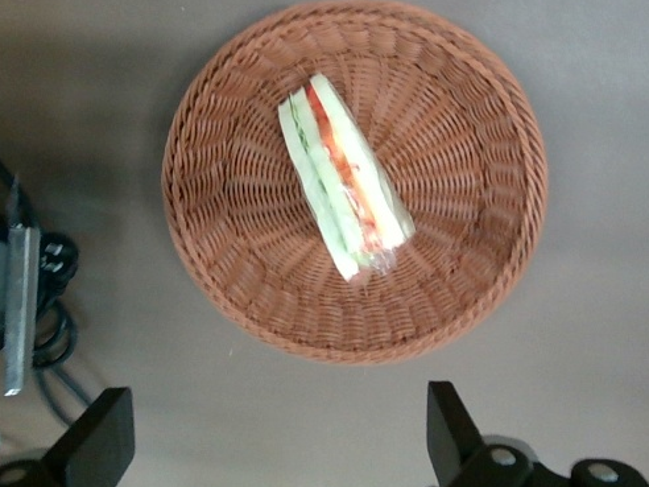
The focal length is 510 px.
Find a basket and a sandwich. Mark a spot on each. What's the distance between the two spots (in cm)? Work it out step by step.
Basket: at (218, 250), depth: about 43.1 cm
Sandwich: at (342, 176), depth: about 34.4 cm
Offset across the image: about 12.1 cm
Depth offset = 43.1 - 34.4 = 8.7 cm
Distance = sqrt(offset across the image^2 + depth offset^2) = sqrt(12.1^2 + 8.7^2) = 14.9 cm
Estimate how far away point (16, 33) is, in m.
0.41
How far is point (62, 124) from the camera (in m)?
0.43
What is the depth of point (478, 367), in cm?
50.6
